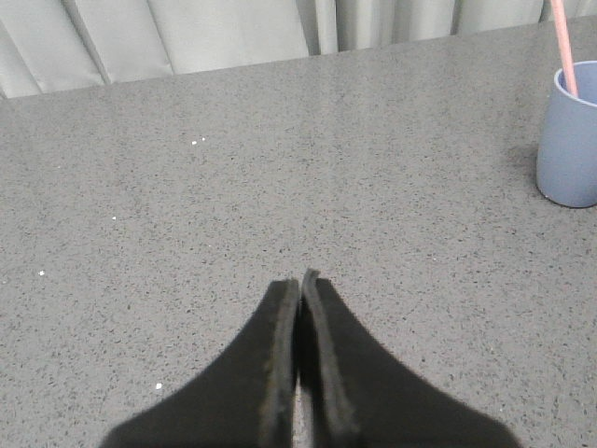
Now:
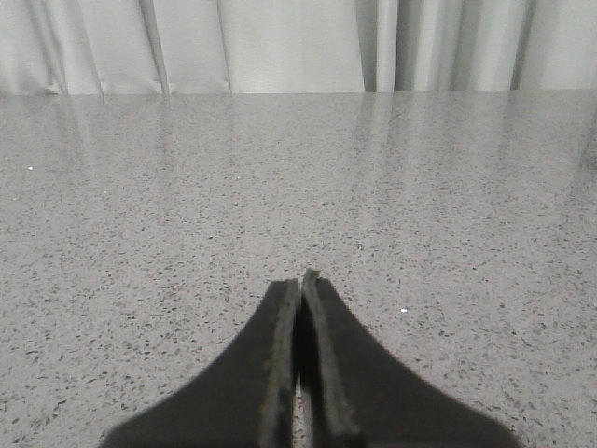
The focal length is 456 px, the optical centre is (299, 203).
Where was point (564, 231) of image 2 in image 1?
[478, 258]
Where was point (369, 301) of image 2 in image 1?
hidden
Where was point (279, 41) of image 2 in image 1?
[214, 16]
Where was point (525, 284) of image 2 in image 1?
[441, 330]
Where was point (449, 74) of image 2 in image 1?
[391, 23]
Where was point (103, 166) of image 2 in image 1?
[71, 217]
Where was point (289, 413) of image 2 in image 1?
on the gripper
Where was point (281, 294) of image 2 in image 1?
on the gripper
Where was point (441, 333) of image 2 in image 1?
hidden
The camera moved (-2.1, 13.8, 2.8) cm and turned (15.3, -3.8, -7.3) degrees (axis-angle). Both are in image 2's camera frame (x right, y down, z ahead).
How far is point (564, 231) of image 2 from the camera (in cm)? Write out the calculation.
In image 1: (478, 258)
Lens distortion: small
With the camera's turn undone = (478, 258) rotated by (-15.3, 3.8, 7.3) degrees = (512, 420)
Disparity in y = 420 - 231 = 189 px
Pixels from centre = 420 - 203 = 217 px
Depth = (focal length * move down - pixels from centre * move ahead) / disparity = (456 * 13.8 - 217 * 2.8) / 189 = (6292.8 - 607.6) / 189 = 5685.2 / 189 = 30.1 cm
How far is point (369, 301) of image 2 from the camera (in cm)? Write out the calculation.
In image 1: hidden, so can't triangulate
Depth by eye ~ 23.7 cm
